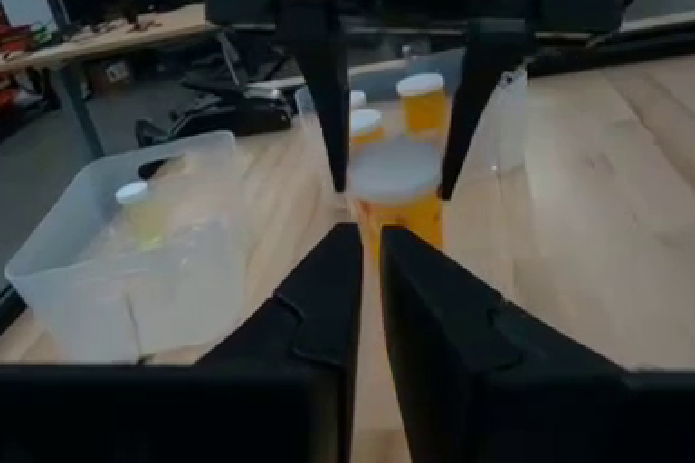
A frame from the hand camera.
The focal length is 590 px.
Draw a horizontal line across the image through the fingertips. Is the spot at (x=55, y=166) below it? No.
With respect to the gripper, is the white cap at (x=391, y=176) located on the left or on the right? Should be right.
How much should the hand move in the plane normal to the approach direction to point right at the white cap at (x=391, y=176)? Move the gripper 20 mm right and 48 mm down.
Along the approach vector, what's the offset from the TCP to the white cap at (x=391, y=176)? About 160 mm along the axis.
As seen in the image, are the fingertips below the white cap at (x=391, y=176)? Yes.
